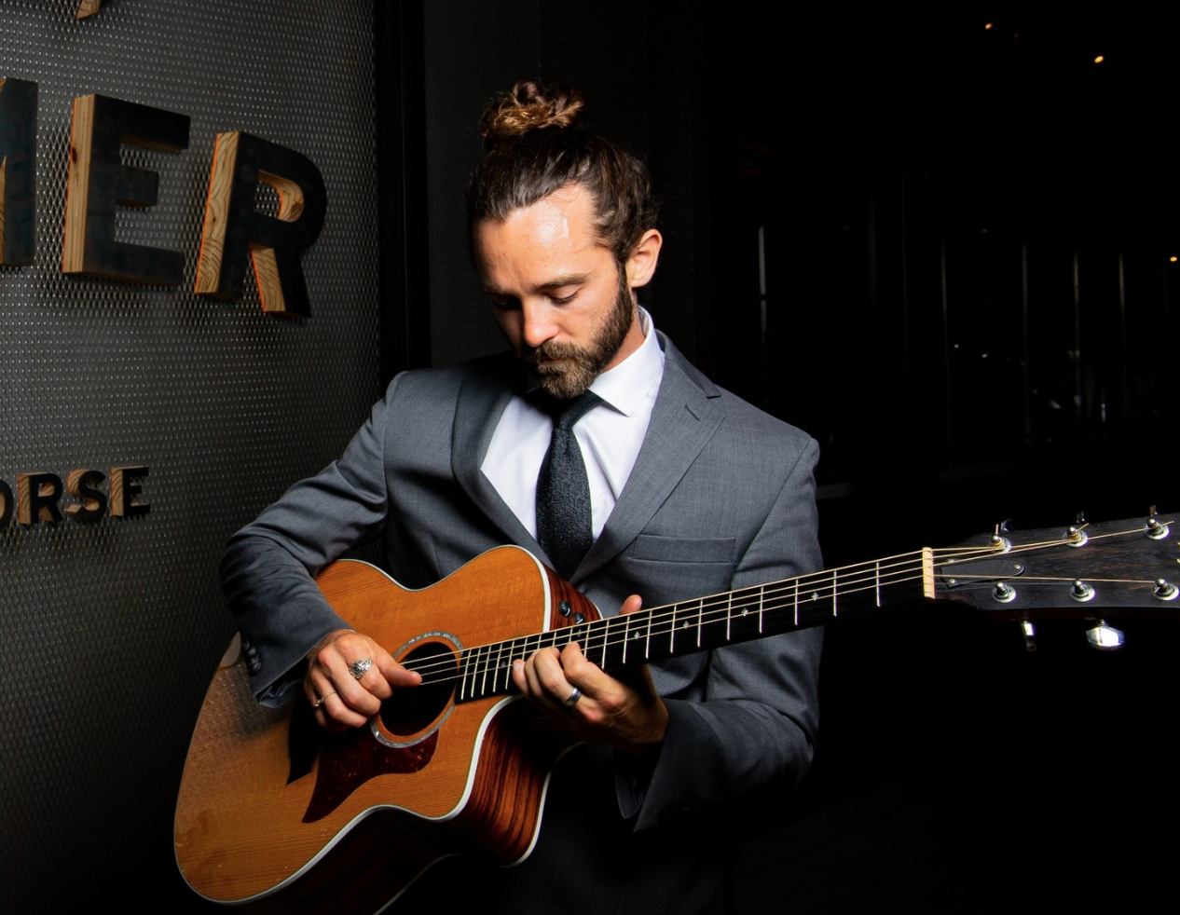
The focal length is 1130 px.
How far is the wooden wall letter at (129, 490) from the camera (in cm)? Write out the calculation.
Edge pixels: (129, 467), (129, 516)
Actual size ≈ 10.2 cm
Size in pixels = 516 - 467 = 49 px
Depth = focal length · actual size / size in pixels = 1130 · 10.2 / 49 = 235.2 cm
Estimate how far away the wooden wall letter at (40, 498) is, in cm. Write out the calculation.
Edge pixels: (34, 473), (34, 524)
Actual size ≈ 10.1 cm
Size in pixels = 524 - 473 = 51 px
Depth = focal length · actual size / size in pixels = 1130 · 10.1 / 51 = 223.8 cm
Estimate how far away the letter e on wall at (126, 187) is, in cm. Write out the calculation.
Edge pixels: (134, 102), (122, 281)
Actual size ≈ 35.4 cm
Size in pixels = √((134 - 122)² + (281 - 102)²) = 179 px
Depth = focal length · actual size / size in pixels = 1130 · 35.4 / 179 = 223.5 cm
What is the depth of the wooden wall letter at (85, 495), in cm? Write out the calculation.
Edge pixels: (86, 469), (86, 523)
Actual size ≈ 11.0 cm
Size in pixels = 523 - 469 = 54 px
Depth = focal length · actual size / size in pixels = 1130 · 11.0 / 54 = 230.2 cm
